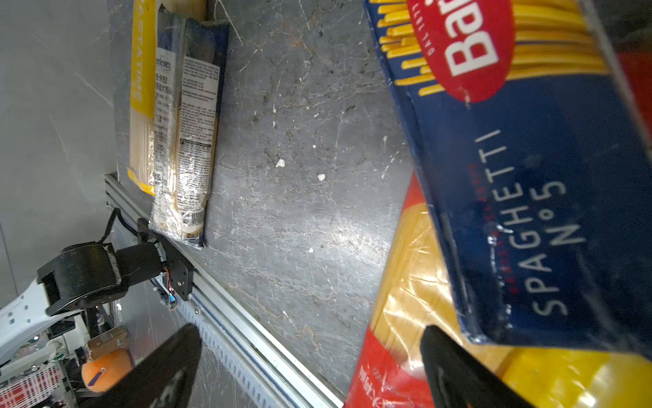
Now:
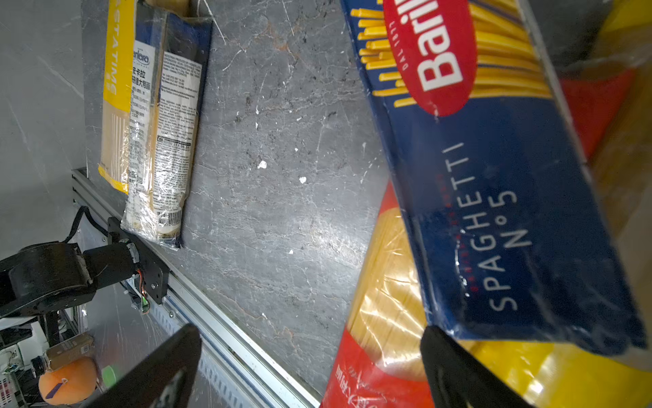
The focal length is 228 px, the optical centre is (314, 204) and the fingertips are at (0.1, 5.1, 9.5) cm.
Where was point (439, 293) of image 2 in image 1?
[473, 294]
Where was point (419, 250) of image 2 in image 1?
[450, 248]
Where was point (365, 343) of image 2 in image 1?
[390, 345]
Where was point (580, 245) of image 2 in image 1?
[647, 242]
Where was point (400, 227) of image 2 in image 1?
[427, 224]
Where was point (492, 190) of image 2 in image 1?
[535, 181]
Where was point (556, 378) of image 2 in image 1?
[612, 391]
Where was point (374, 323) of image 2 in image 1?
[399, 324]
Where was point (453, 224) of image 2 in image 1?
[488, 219]
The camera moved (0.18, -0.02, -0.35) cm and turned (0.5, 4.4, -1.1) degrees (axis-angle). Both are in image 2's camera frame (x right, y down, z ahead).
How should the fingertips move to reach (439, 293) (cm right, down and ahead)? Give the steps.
Same point in image 1: (473, 294)
Lens distortion: small
Corrected for the turn = (473, 294) rotated by (-0.5, -4.4, 1.1) degrees = (447, 295)
Parallax in x = 447 - 439 = 8 px, too small to triangulate
Estimated depth ≈ 10.8 cm
Right of the camera ≈ 6.0 cm
Down from the camera ≈ 3.9 cm
Offset = (right, down, depth) - fingertips = (6.0, 3.9, 10.8) - (0.1, 5.1, 9.5) = (5.9, -1.2, 1.3) cm
Between the fingers? no
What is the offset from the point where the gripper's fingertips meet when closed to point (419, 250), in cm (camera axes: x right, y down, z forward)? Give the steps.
Same point in image 1: (450, 248)
Lens distortion: small
Corrected for the turn = (450, 248) rotated by (-0.5, -4.4, 1.1) degrees = (427, 251)
Parallax in x = 427 - 419 = 8 px, too small to triangulate
Estimated depth ≈ 11.4 cm
Right of the camera ≈ 5.3 cm
Down from the camera ≈ 2.1 cm
Offset = (right, down, depth) - fingertips = (5.3, 2.1, 11.4) - (0.1, 5.1, 9.5) = (5.2, -3.0, 1.9) cm
Between the fingers? no
